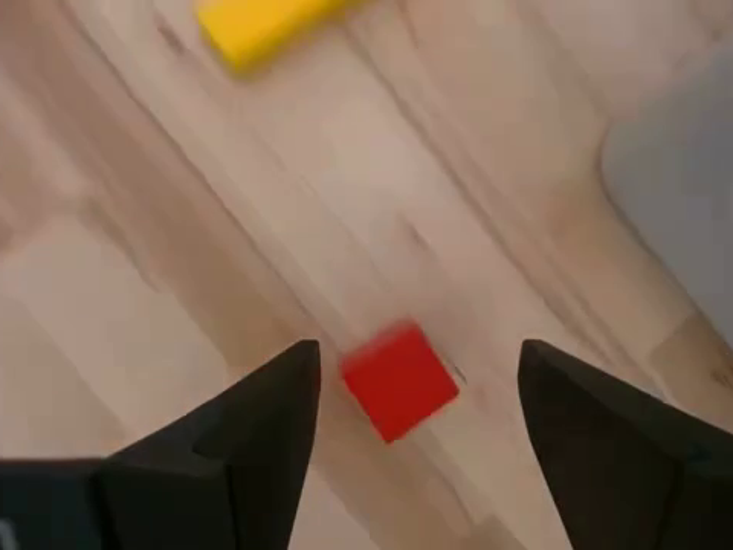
**Which sideways error, right or left from the camera's view, does the gripper have when the yellow block at (271, 26) is the reference? Return JSON.**
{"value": "right"}

**If I put my fingers on the left side of the yellow block at (271, 26), from the camera's view, are they between the yellow block at (271, 26) and the small red block at (400, 379)? Return JSON.**
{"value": "no"}

